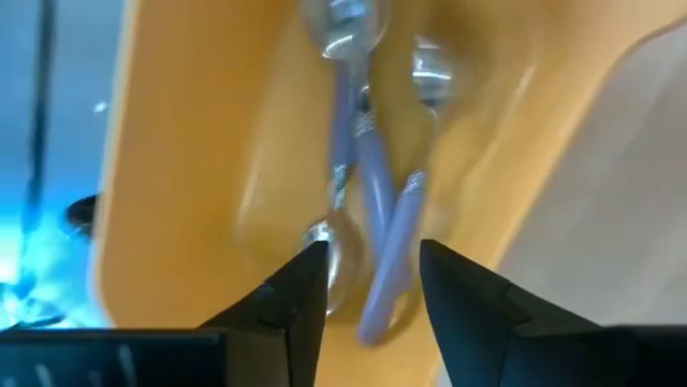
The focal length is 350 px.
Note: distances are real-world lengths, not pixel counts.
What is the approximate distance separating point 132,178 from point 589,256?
198mm

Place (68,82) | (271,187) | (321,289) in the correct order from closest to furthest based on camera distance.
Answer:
(321,289) < (271,187) < (68,82)

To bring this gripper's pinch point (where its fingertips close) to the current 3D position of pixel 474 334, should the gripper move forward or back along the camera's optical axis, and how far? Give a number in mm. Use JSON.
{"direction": "back", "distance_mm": 38}

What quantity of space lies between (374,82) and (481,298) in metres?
0.121

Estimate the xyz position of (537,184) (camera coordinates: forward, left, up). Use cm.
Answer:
(15.5, -8.6, 0.5)

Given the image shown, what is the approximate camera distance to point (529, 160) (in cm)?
15.5

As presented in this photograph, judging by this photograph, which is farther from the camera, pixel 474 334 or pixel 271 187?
pixel 271 187

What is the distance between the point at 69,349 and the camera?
0.111 feet

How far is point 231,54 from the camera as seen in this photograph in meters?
0.147

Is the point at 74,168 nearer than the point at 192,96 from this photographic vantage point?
No

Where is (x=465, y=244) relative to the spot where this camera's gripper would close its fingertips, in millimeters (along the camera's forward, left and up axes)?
(60, -48, -5)

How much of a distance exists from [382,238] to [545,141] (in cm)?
8.5

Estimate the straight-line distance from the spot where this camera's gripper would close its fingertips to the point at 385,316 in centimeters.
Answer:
7.6

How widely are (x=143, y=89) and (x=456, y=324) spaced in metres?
0.124

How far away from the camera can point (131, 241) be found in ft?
0.468

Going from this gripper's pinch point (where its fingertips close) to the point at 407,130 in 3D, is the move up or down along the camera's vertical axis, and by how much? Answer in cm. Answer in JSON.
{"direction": "up", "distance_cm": 5.0}

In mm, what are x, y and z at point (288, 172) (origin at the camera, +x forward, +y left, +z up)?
(184, 30, 13)

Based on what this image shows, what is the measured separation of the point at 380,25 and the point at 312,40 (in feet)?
0.107

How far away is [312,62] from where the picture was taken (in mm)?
168

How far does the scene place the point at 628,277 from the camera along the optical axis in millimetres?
155

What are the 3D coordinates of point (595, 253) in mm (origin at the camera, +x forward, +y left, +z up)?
(157, -114, -26)

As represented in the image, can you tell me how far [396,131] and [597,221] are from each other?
0.098 m

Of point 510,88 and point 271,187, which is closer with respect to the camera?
point 510,88

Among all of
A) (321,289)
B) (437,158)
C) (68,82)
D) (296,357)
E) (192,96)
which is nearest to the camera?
(296,357)

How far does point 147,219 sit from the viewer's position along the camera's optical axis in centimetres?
14.6

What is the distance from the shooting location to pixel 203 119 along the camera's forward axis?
151 mm

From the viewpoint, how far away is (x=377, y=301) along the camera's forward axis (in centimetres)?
17.0
